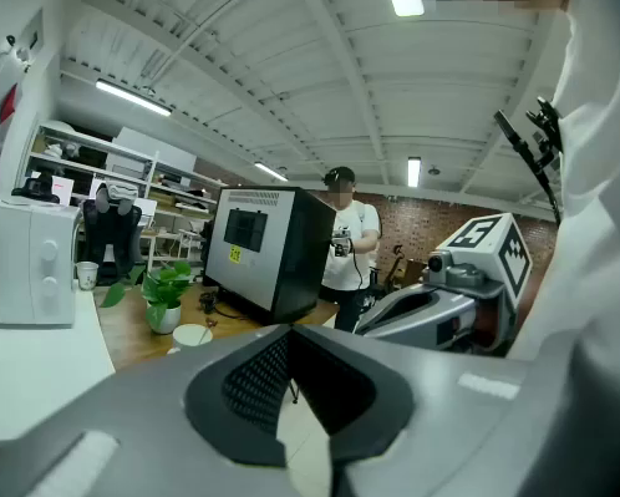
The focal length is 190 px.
Question: I need to know which of the spot at (379, 192) and the mug @ (191, 335) is farther from the camera. Return JSON.
Answer: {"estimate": "spot at (379, 192)"}

Question: Which lies at a shorter distance from the camera: the spot at (396, 157) or the spot at (360, 94)? Return JSON.
Answer: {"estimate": "spot at (360, 94)"}

Question: Compute the depth of the spot at (430, 173) in camera coordinates. Measure in m. Return JSON.
Answer: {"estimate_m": 2.98}

Question: Can you tell me which is farther away, the spot at (217, 67) or the spot at (382, 317)? Return JSON.
Answer: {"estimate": "spot at (217, 67)"}

Question: What distance is the spot at (394, 239) from the camera at? Measure in m. Return JSON.
Answer: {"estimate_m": 4.28}

